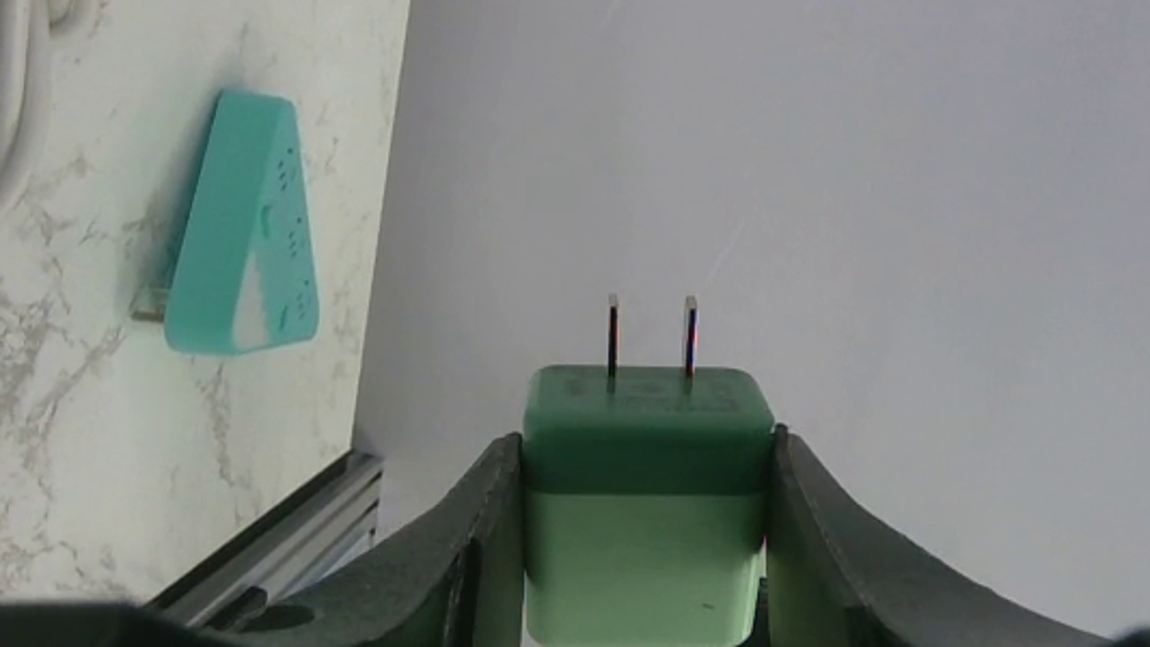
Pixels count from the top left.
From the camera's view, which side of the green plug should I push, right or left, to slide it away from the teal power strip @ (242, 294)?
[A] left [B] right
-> A
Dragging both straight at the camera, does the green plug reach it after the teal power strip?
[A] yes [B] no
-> B
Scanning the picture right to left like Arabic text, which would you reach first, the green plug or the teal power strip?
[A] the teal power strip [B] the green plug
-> B
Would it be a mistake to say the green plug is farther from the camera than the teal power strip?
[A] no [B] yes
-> B
